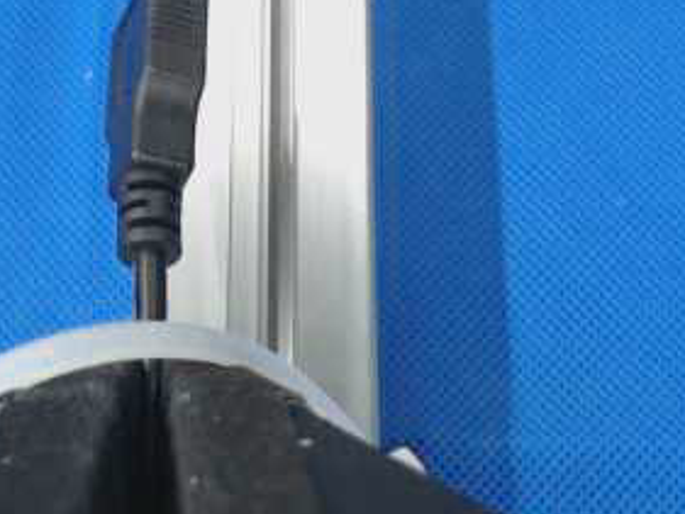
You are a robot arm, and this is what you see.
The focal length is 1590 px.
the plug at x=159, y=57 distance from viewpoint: 0.164 metres
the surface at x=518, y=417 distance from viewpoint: 0.235 metres
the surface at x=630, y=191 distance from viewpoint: 0.254 metres
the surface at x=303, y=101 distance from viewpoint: 0.222 metres
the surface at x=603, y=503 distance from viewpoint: 0.230 metres
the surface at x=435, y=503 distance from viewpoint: 0.099 metres
